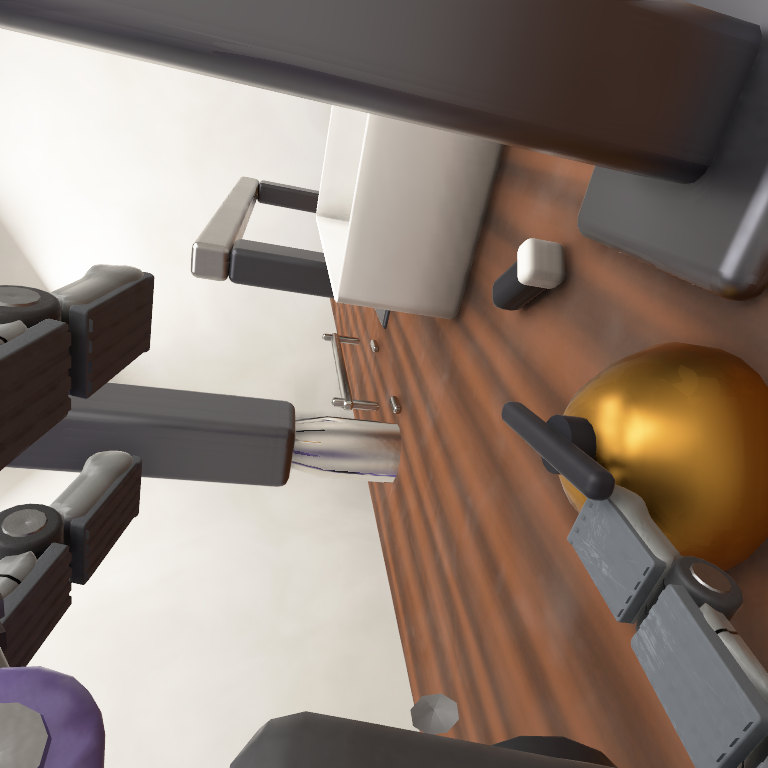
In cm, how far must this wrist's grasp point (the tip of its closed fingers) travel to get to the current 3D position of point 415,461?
31.0

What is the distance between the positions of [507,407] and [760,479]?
7.4cm

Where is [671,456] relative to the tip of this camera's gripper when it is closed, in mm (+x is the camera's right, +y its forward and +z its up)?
(78, -8, 1)

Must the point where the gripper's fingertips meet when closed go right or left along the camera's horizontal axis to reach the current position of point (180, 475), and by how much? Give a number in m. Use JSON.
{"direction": "left", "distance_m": 0.071}

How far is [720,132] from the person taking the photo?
0.523 ft

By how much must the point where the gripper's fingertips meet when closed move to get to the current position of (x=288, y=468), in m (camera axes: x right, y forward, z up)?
(-0.034, 0.048, -0.011)

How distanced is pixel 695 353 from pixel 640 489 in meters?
0.04

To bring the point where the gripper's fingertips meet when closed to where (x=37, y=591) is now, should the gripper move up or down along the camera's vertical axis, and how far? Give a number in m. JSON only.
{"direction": "down", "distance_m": 0.022}

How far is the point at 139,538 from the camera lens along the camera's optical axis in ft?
5.63

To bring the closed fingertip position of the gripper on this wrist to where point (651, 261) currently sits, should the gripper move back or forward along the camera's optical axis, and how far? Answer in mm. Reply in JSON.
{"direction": "forward", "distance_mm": 35}

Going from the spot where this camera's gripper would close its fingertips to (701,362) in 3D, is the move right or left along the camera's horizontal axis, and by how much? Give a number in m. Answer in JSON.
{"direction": "right", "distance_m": 0.092}

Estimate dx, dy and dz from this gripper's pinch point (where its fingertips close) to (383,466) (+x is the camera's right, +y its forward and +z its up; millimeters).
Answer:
(1, 54, -11)

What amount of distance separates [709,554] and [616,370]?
0.06 metres

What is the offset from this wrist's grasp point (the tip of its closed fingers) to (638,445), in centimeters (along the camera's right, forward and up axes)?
(7.1, -0.4, 0.4)

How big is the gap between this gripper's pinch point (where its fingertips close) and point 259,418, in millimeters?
62

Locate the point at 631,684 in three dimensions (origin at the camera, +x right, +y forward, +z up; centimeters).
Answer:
(8.5, 18.7, -10.3)

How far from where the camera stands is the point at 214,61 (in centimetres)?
13.5

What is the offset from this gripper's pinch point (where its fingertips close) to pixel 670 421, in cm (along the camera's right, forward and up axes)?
(7.9, -0.6, 1.0)

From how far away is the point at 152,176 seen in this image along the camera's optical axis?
2045 millimetres

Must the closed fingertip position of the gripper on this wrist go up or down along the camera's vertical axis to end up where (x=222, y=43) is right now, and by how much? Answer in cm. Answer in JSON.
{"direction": "up", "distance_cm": 10.3}
